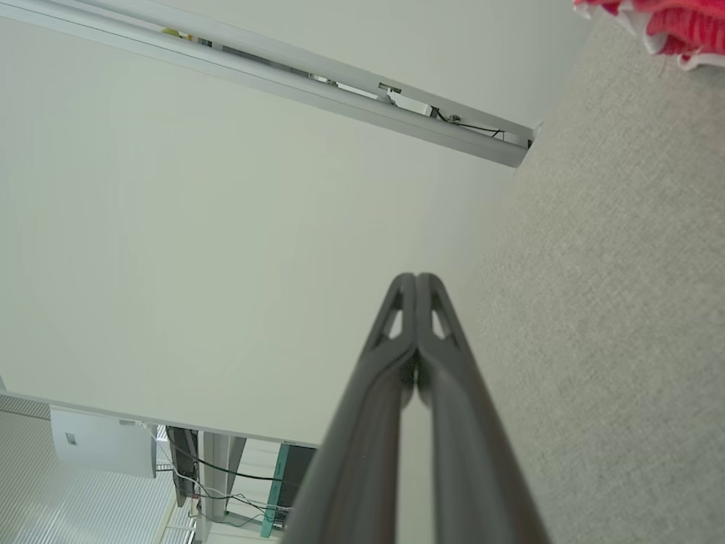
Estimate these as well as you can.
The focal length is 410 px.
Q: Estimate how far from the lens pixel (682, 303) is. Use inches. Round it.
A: Maybe 6 inches.
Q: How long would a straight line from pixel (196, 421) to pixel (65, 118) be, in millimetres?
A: It's about 817 millimetres.
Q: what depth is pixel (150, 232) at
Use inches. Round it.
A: Maybe 32 inches.
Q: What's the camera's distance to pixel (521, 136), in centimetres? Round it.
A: 63 centimetres from the camera.
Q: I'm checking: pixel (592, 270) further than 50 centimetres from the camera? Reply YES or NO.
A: NO
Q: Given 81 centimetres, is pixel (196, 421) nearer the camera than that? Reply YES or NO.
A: NO
